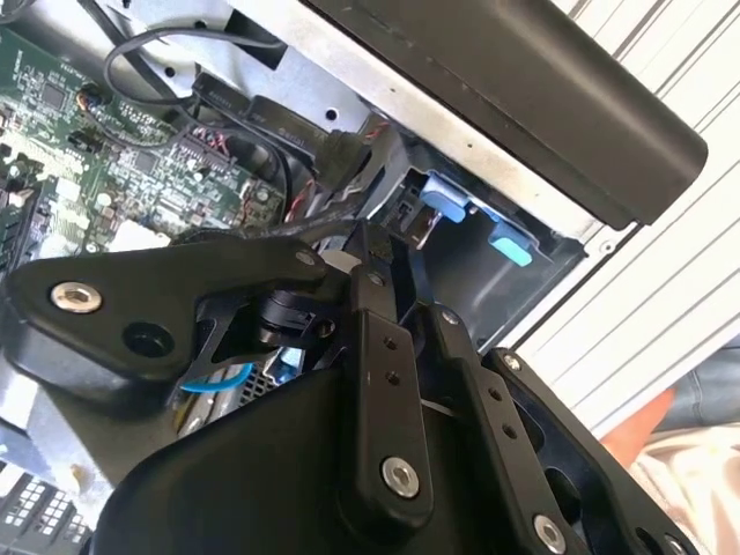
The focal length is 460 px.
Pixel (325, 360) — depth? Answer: Depth: 105 mm.
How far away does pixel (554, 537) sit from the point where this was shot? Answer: I'd estimate 66 mm.
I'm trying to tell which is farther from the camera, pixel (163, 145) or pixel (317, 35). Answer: Pixel (163, 145).
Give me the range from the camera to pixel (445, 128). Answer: 133 mm, roughly.
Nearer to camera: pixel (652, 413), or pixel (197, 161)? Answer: The closer one is pixel (197, 161).
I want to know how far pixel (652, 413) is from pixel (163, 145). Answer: Approximately 605 mm.
